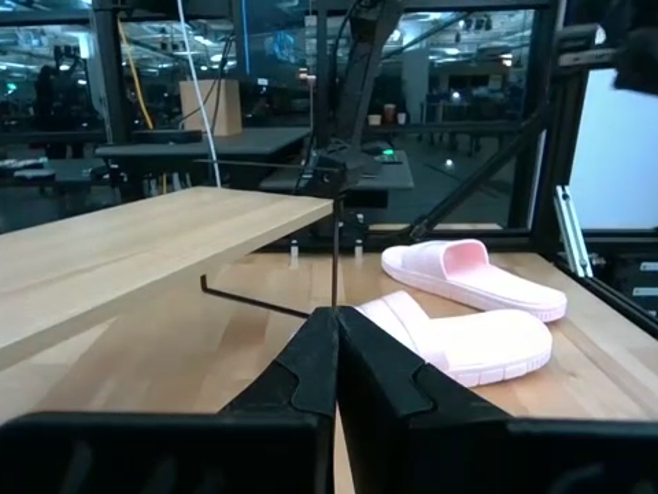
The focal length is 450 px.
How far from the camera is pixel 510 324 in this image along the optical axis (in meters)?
0.44

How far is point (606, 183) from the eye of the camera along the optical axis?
78.2 centimetres

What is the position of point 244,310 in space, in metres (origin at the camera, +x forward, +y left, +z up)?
(0.554, 0.107, -0.081)

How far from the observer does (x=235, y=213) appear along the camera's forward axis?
1.388 ft

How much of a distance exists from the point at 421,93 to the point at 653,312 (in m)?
2.39

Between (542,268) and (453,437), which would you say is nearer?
(453,437)

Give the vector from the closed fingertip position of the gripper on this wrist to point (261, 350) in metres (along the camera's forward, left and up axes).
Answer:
(0.356, 0.073, -0.090)

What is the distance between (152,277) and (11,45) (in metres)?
3.78

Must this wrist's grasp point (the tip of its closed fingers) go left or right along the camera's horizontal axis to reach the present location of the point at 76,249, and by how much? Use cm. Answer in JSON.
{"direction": "left", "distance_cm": 19.2}

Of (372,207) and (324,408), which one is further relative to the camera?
(372,207)

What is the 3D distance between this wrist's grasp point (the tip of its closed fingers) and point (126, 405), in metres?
0.34

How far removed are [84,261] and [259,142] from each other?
941 millimetres

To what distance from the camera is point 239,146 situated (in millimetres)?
1114

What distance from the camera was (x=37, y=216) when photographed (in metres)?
2.79

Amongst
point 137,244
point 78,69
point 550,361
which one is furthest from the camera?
point 78,69

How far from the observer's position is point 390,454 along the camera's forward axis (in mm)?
63

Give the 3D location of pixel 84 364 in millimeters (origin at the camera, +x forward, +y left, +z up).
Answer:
(429, 249, -119)

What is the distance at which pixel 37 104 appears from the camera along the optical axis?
3.10 meters

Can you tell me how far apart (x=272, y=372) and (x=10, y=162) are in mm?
2490

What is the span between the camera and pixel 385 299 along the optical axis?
443 mm

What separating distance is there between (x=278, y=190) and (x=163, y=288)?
2.421ft

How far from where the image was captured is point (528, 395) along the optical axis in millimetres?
404

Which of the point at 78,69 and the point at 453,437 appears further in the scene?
the point at 78,69

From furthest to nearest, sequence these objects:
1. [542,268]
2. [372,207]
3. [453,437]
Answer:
[372,207] → [542,268] → [453,437]

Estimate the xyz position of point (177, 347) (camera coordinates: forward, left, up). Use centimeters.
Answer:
(46.7, 16.4, -10.9)

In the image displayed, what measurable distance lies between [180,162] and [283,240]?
1.424ft

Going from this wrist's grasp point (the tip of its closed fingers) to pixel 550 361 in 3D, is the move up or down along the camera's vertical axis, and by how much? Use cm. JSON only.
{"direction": "down", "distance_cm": 9.4}
